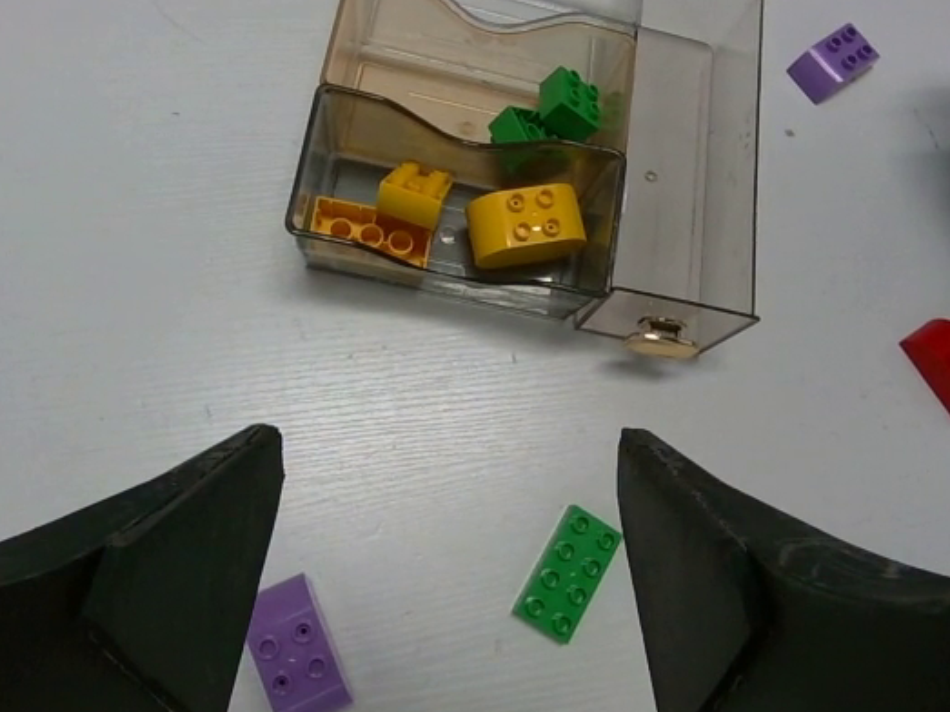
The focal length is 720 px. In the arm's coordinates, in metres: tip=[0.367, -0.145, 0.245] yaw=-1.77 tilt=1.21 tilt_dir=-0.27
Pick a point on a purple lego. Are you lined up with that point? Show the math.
Purple lego: pixel (289, 640)
Spot straight below the gripper: (378, 537)
Error right in the image ≈ -0.039 m
Error up in the image ≈ -0.048 m
Image right, in the arm's axes = (cos(yaw), sin(yaw)) = (cos(-1.77), sin(-1.77)) = (-0.198, -0.980)
Image up, in the arm's axes = (-sin(yaw), cos(yaw)) = (0.980, -0.198)
Move = error right * image right + error up * image up = -0.039 * (-0.198, -0.980) + (-0.048) * (0.980, -0.198) = (-0.039, 0.048) m
New position = tip + move = (0.367, -0.145) + (-0.039, 0.048) = (0.328, -0.097) m
Distance to move = sqrt((-0.039)^2 + 0.048^2) = 0.062 m
Lined up (within 0.02 m)? 0.062 >= 0.02, so no
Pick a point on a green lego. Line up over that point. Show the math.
Green lego: pixel (551, 603)
Spot straight below the gripper: (378, 537)
Error right in the image ≈ 0.088 m
Error up in the image ≈ -0.032 m
Image right, in the arm's axes = (cos(yaw), sin(yaw)) = (cos(-1.77), sin(-1.77)) = (-0.198, -0.980)
Image up, in the arm's axes = (-sin(yaw), cos(yaw)) = (0.980, -0.198)
Move = error right * image right + error up * image up = 0.088 * (-0.198, -0.980) + (-0.032) * (0.980, -0.198) = (-0.049, -0.080) m
New position = tip + move = (0.367, -0.145) + (-0.049, -0.080) = (0.318, -0.225) m
Distance to move = sqrt((-0.049)^2 + (-0.080)^2) = 0.094 m
Lined up before the move (within 0.02 m)? 0.094 >= 0.02, so no
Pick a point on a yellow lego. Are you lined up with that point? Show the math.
Yellow lego: pixel (518, 226)
Spot straight below the gripper: (378, 537)
Error right in the image ≈ 0.061 m
Error up in the image ≈ 0.155 m
Image right, in the arm's axes = (cos(yaw), sin(yaw)) = (cos(-1.77), sin(-1.77)) = (-0.198, -0.980)
Image up, in the arm's axes = (-sin(yaw), cos(yaw)) = (0.980, -0.198)
Move = error right * image right + error up * image up = 0.061 * (-0.198, -0.980) + 0.155 * (0.980, -0.198) = (0.140, -0.090) m
New position = tip + move = (0.367, -0.145) + (0.140, -0.090) = (0.507, -0.235) m
Distance to move = sqrt(0.140^2 + (-0.090)^2) = 0.166 m
Lined up (within 0.02 m)? 0.166 >= 0.02, so no
